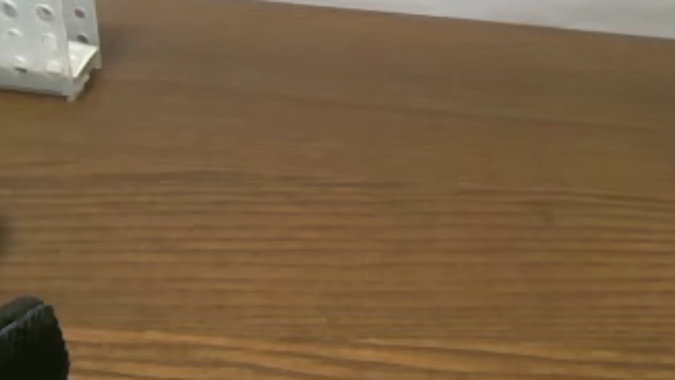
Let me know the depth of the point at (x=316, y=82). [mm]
Estimated at 499 millimetres.

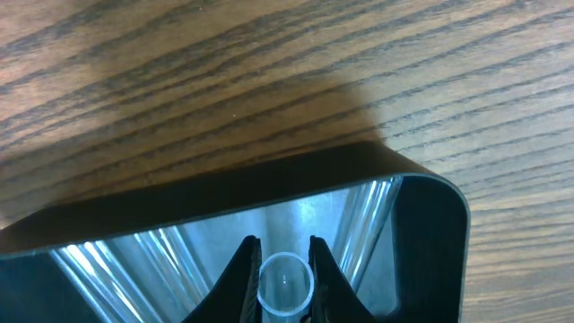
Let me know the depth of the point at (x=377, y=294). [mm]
Estimated at 158 millimetres.

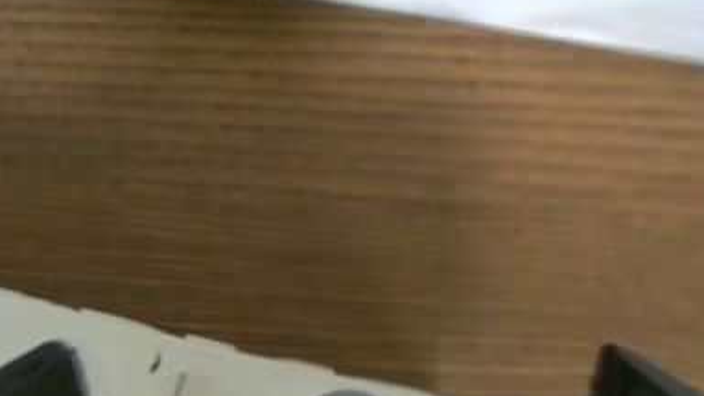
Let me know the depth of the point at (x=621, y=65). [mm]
Estimated at 266 millimetres.

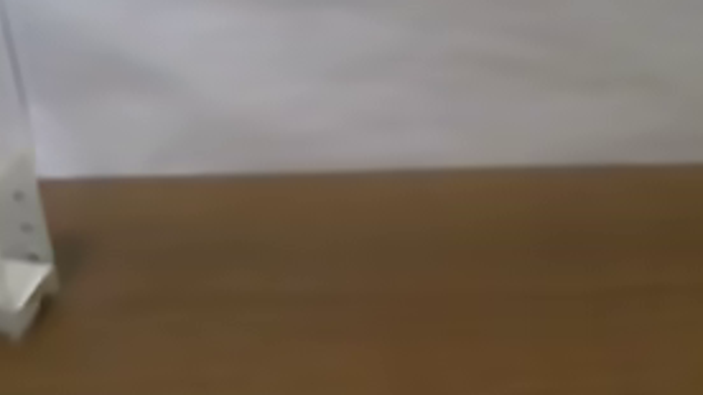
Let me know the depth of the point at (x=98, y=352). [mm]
Estimated at 434 millimetres.

